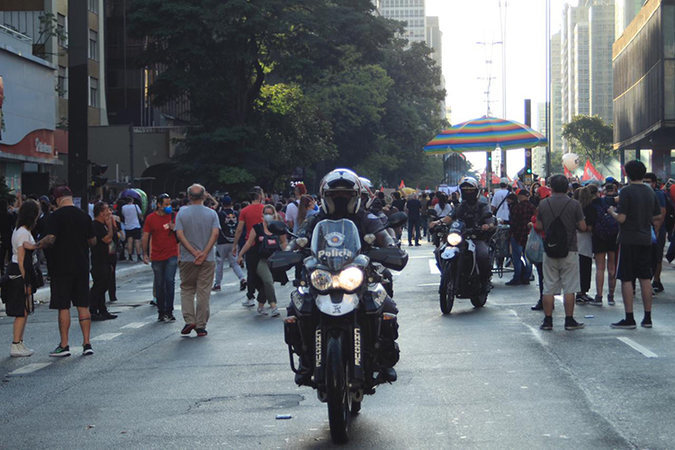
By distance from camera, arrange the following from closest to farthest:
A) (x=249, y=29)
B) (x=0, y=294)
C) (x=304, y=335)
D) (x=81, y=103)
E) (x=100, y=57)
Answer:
1. (x=304, y=335)
2. (x=0, y=294)
3. (x=81, y=103)
4. (x=249, y=29)
5. (x=100, y=57)

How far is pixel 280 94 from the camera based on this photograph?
49.3m

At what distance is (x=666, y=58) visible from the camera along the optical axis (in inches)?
2124

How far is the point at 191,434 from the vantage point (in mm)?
7117

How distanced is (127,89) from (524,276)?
49241 millimetres

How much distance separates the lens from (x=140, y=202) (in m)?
33.0

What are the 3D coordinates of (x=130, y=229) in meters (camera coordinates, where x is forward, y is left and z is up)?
(28.47, 5.44, -0.11)

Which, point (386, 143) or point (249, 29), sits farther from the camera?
point (386, 143)

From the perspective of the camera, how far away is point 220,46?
43.0 metres

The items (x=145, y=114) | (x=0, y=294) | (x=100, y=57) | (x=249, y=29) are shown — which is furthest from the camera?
(x=145, y=114)

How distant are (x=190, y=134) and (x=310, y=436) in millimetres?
39310

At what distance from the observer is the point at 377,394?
8492mm

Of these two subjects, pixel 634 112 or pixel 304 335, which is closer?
pixel 304 335

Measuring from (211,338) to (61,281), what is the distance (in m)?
2.07

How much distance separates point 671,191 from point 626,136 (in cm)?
5159

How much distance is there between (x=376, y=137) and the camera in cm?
6412

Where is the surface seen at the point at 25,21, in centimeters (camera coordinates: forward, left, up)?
(4281, 1230, 804)

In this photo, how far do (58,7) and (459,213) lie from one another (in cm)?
3576

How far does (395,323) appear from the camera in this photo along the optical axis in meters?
7.21

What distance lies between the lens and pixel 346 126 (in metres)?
61.0

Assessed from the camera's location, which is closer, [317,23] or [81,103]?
[81,103]

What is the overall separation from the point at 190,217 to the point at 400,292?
19.5 feet

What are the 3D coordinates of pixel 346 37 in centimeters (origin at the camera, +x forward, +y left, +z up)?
(5019, -44, 868)
